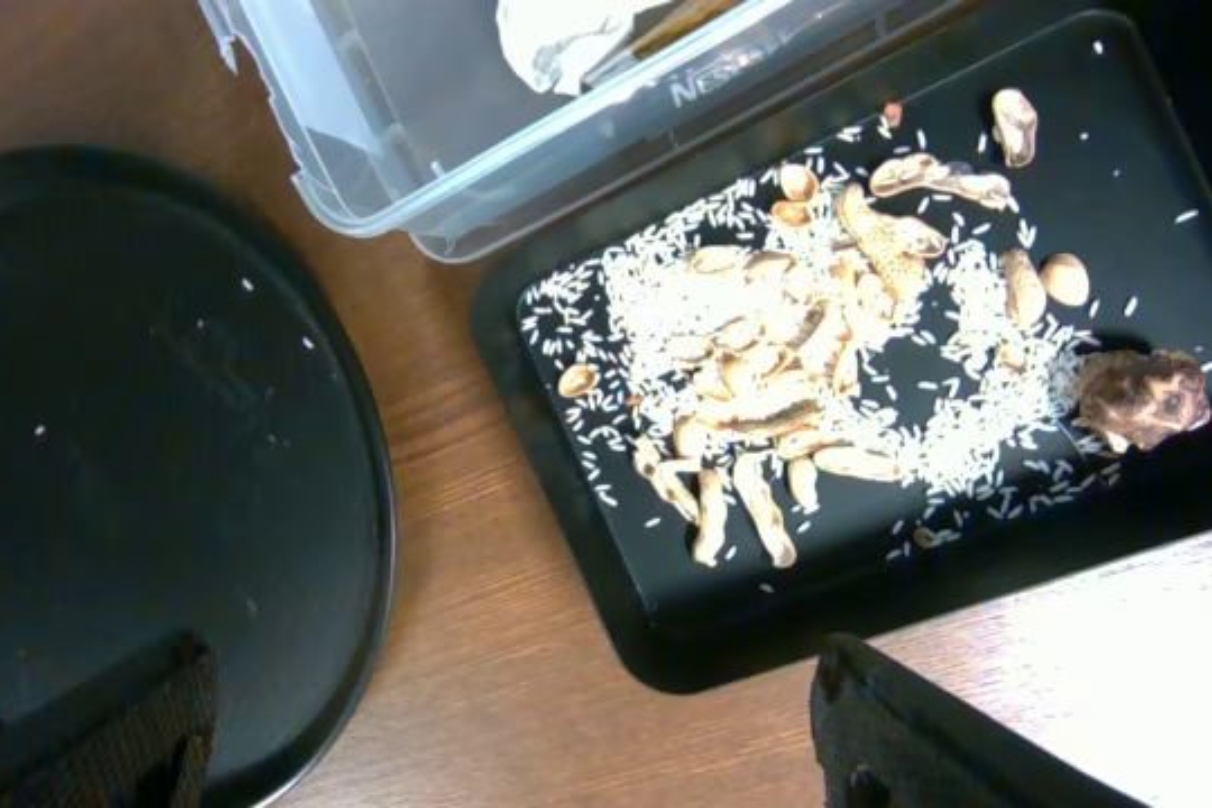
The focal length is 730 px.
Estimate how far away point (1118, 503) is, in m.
0.267
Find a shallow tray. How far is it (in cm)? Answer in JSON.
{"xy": [719, 625], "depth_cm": 31.3}
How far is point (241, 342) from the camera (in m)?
0.357
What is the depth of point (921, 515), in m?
0.288
